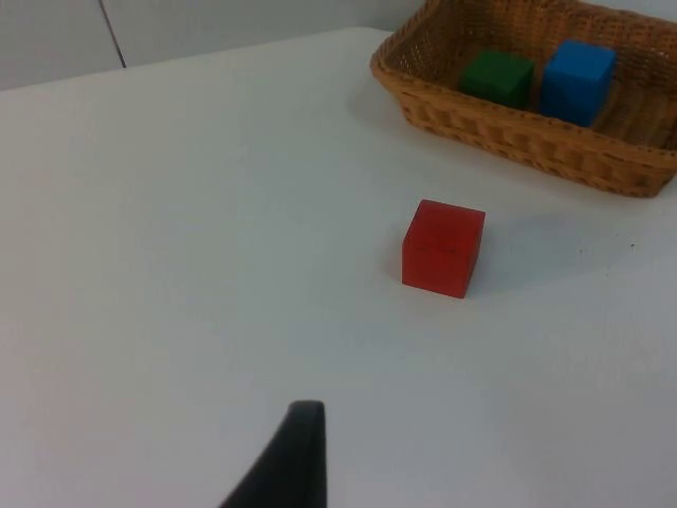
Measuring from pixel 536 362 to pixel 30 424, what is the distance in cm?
35.0

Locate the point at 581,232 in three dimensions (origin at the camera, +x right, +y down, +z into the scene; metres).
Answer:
(0.193, -0.027, 0.529)

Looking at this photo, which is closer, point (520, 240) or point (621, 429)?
point (621, 429)

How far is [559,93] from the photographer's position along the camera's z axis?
22.88 inches

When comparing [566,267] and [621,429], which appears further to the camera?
[566,267]

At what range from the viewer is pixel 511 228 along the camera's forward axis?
53.7cm

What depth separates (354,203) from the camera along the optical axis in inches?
22.34

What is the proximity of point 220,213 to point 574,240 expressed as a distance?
29.8 cm

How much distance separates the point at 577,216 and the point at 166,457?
369mm

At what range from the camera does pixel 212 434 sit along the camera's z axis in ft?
1.421

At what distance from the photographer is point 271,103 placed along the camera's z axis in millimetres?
671

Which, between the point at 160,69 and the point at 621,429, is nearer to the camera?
the point at 621,429

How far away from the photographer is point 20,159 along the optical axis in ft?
2.087

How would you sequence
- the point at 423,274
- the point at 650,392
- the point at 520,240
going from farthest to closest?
the point at 520,240
the point at 423,274
the point at 650,392

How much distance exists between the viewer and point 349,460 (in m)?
0.415

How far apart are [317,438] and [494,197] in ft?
1.608

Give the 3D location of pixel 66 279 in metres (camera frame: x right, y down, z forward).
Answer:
(-0.224, 0.011, 0.530)

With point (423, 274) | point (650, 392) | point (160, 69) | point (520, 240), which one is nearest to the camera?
point (650, 392)

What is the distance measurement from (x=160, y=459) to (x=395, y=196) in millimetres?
289

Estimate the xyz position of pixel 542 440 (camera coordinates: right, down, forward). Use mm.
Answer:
(127, 111, 416)

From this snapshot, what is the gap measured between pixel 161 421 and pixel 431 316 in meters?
0.205

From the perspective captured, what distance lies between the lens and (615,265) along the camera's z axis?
19.87 inches

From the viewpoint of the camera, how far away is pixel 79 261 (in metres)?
0.543
